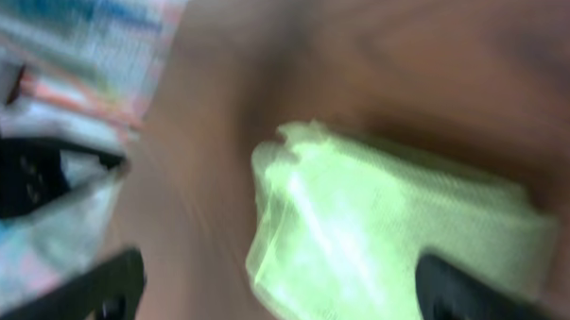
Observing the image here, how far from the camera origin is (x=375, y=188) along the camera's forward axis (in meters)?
0.164

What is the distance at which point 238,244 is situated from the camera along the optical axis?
1.004 feet

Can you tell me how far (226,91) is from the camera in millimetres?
395

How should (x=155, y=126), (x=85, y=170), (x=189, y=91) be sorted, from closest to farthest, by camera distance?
(x=85, y=170) → (x=189, y=91) → (x=155, y=126)

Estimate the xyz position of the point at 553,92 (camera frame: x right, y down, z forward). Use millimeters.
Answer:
(123, -31, 143)

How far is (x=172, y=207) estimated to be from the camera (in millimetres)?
452

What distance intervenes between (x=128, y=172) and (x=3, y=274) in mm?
707

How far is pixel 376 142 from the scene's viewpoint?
20.9 centimetres

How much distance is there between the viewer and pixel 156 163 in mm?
549

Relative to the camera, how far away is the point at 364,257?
6.59 inches

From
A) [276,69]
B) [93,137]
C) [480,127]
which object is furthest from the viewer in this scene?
[93,137]

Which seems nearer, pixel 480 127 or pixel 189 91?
pixel 480 127

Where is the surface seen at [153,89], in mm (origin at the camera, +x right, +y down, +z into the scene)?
(-288, -155, 662)

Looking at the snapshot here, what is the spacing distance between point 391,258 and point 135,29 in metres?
0.900

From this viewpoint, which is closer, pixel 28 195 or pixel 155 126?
pixel 28 195

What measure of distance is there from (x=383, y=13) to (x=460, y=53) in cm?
7.3

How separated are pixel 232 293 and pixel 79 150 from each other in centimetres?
18.7

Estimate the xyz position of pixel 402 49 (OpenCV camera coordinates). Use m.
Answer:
(0.079, -0.075, 0.209)

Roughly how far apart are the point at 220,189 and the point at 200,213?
0.051 metres

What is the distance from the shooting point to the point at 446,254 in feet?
0.468

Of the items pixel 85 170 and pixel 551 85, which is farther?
pixel 85 170

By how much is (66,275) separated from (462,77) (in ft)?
4.266

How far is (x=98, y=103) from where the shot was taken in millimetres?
850
